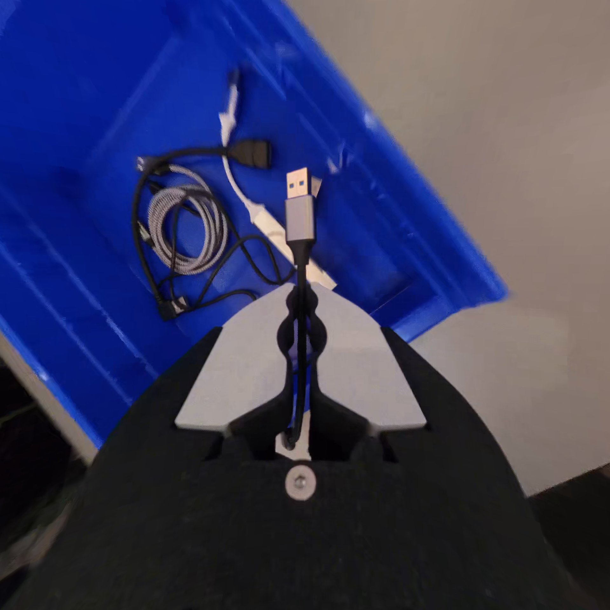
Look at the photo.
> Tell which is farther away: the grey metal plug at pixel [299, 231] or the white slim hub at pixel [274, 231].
the white slim hub
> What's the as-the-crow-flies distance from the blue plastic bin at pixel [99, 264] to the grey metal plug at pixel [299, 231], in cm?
19.8 cm
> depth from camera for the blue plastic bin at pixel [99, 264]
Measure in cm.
21.8 cm
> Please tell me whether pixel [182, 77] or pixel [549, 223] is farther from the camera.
pixel [182, 77]
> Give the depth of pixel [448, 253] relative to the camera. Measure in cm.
10.9 cm
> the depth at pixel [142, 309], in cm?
22.3 cm
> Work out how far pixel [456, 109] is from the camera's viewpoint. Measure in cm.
17.3 cm
